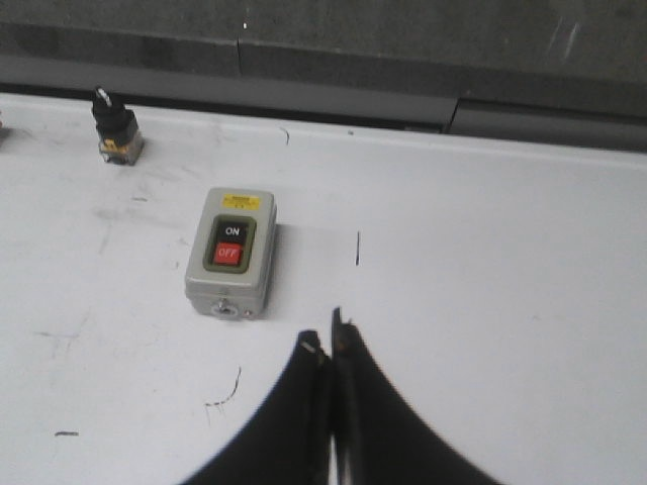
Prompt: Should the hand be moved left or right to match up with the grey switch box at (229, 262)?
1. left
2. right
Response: 1

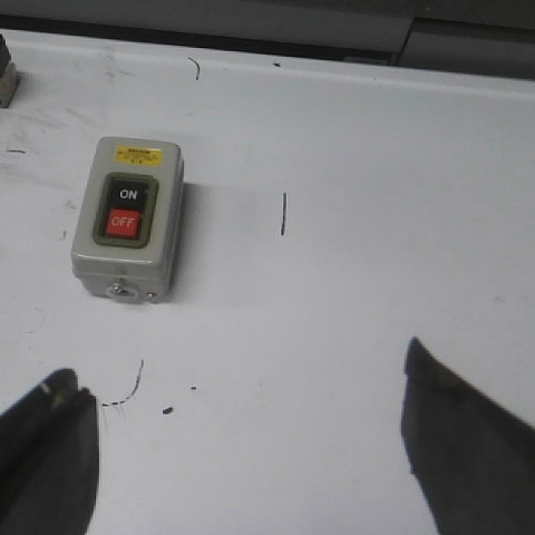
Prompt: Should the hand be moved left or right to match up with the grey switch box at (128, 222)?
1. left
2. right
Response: 1

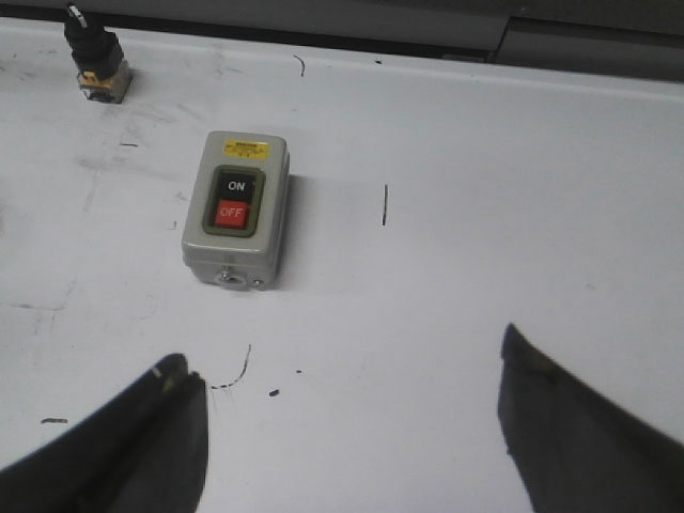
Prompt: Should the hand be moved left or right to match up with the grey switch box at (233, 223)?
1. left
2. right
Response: 1

